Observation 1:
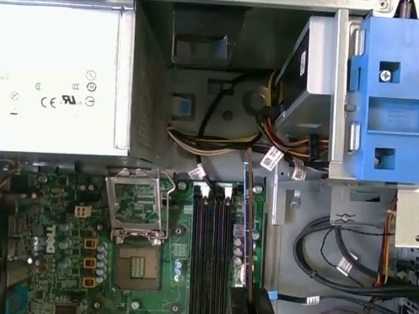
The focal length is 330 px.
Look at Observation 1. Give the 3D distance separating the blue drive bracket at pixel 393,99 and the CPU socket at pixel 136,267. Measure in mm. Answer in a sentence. It's about 255 millimeters.
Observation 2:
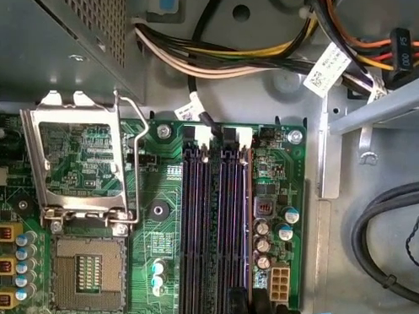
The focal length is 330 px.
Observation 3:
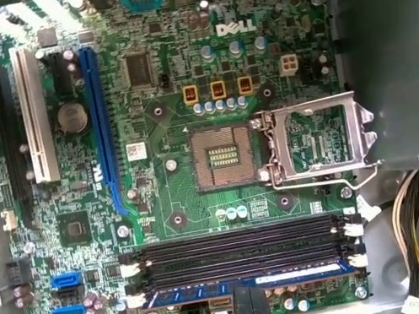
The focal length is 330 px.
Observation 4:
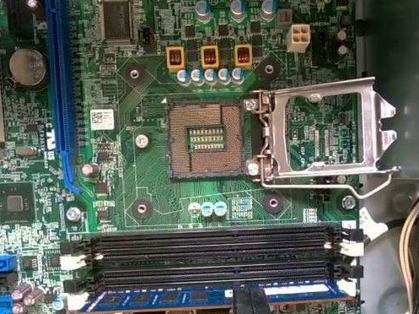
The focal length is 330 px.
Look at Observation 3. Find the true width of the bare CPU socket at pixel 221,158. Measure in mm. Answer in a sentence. I'd estimate 40 millimeters.
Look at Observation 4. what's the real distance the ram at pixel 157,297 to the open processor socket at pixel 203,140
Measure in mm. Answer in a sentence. It comes to 89 millimeters.
